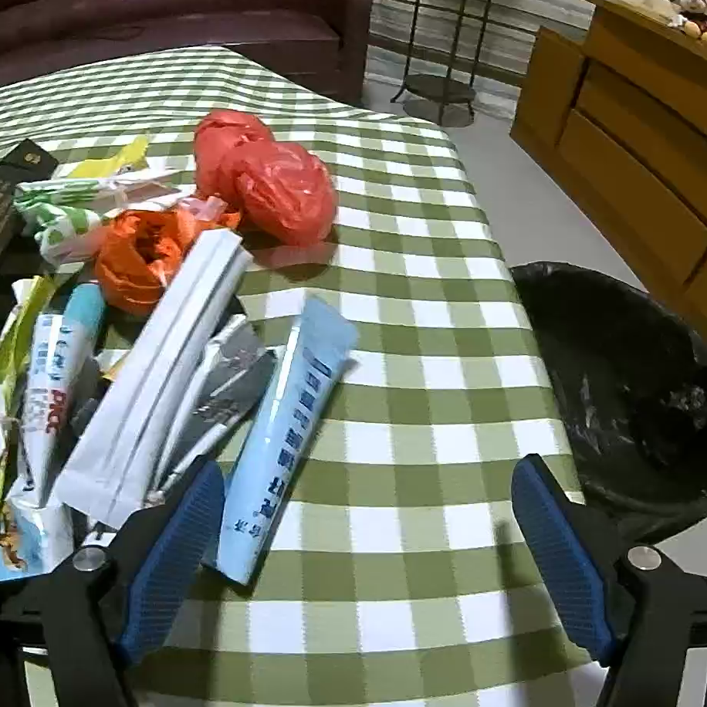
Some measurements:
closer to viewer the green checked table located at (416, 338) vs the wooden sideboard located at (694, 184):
green checked table
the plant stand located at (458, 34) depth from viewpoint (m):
1.523
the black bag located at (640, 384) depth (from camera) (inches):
14.7
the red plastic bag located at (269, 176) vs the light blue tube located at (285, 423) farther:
red plastic bag
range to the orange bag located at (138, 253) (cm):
14.5
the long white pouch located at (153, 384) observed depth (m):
0.115
